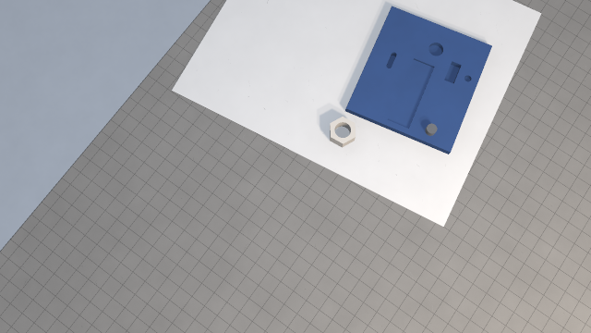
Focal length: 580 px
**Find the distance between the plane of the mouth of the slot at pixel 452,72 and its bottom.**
10mm

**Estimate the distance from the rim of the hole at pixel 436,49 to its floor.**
8mm

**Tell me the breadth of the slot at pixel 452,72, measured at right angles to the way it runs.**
13mm

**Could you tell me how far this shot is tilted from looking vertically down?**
14°

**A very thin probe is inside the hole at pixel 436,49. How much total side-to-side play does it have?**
20mm

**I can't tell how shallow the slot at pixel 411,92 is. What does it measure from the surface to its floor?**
4mm

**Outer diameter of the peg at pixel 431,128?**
13mm

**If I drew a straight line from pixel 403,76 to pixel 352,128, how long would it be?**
101mm

